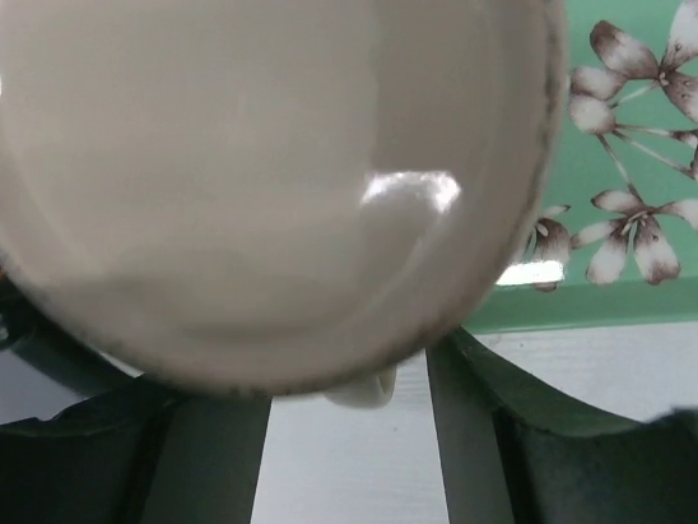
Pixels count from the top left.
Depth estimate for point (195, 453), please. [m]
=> I'd estimate 0.081 m.
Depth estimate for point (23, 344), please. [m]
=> I'd estimate 0.122 m.
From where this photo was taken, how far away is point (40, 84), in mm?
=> Point (40, 84) sits about 90 mm away.
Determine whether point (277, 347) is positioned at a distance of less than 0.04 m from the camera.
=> No.
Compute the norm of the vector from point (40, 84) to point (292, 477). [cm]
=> My estimate is 20.4 cm.
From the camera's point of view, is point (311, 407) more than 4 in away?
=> Yes.
